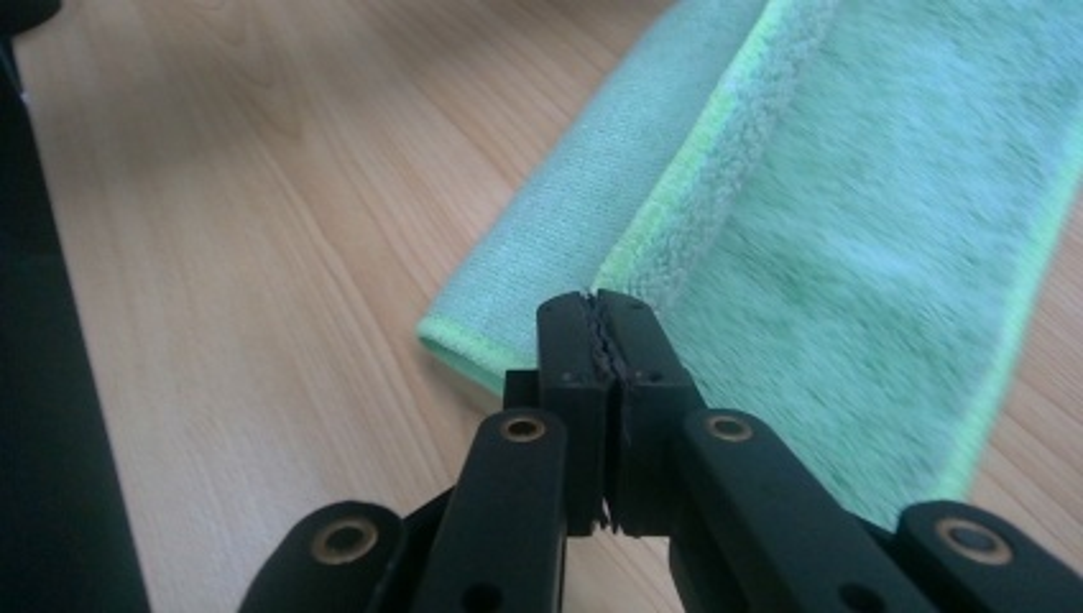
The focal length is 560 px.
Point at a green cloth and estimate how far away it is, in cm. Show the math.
Pixel: (805, 180)
Endpoints: (576, 123), (1037, 282)
Apparent size = √((1037 − 576)² + (282 − 123)²) = 488 px
Actual size ≈ 15.7 cm
Depth = focal length × actual size ÷ apparent size = 560 × 15.7 ÷ 488 = 18.0 cm
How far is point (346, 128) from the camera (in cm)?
23.0
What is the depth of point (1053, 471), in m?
0.144
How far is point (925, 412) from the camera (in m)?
0.154
